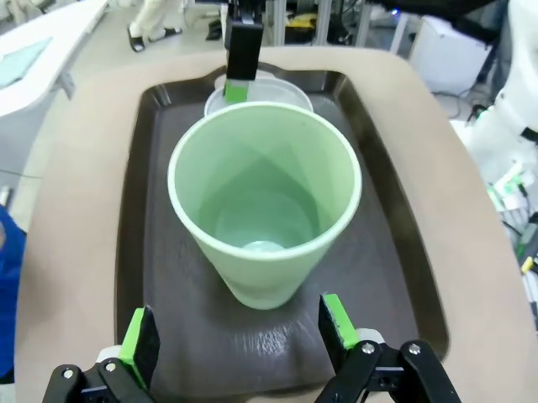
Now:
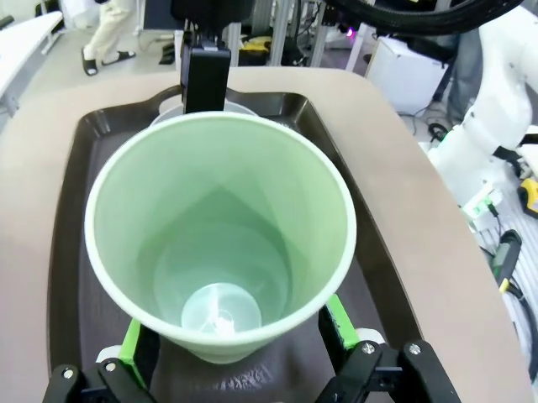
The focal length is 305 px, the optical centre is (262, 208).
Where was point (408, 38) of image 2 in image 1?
[452, 17]
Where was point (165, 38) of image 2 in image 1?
[210, 14]
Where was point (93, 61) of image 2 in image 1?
[140, 38]
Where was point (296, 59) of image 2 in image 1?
[342, 35]
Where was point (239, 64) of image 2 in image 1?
[286, 40]
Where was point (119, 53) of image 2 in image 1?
[166, 29]
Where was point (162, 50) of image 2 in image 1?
[209, 27]
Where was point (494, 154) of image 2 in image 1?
[522, 135]
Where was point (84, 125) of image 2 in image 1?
[147, 98]
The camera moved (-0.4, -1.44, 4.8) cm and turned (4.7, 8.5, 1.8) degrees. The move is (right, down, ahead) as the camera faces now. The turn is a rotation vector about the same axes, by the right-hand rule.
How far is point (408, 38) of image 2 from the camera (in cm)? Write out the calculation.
In image 1: (452, 17)
Lens distortion: too large to triangulate
Depth ≈ 162.3 cm
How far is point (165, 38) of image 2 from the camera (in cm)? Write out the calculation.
In image 1: (210, 14)
Lens distortion: too large to triangulate
Depth ≈ 227.5 cm
